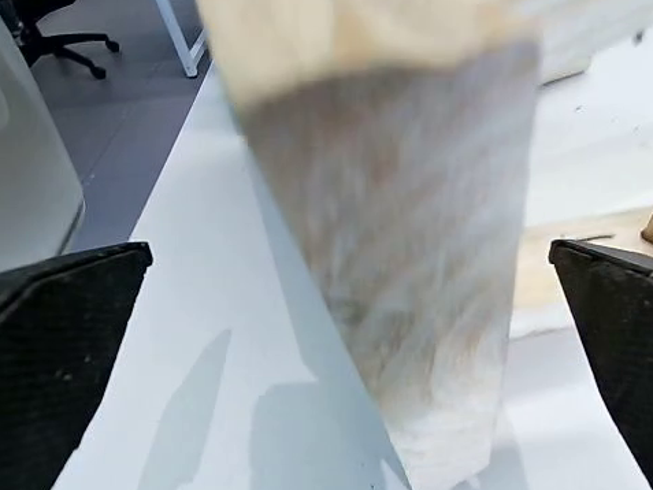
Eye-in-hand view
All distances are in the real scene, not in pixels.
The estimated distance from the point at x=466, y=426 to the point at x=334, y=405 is 6 centimetres.
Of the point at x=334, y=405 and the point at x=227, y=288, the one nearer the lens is the point at x=334, y=405.
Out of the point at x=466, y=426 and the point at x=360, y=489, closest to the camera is the point at x=466, y=426.
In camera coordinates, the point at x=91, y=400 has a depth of 8 centimetres.
